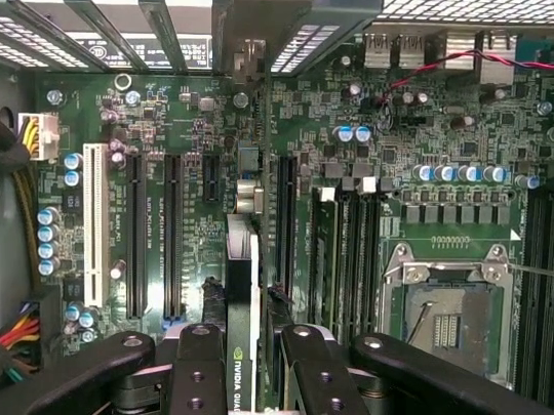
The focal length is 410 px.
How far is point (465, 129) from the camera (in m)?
0.223
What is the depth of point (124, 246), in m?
0.222
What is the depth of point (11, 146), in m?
0.177
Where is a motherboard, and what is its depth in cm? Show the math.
Pixel: (388, 199)
Endpoints: (39, 227), (544, 220)
Size in the image = sqrt((544 - 39)**2 + (227 - 220)**2) = 505 px
Physical size ~ 27.9 cm
Distance from the camera = focal length * physical size / size in the image = 410 * 27.9 / 505 = 22.7 cm
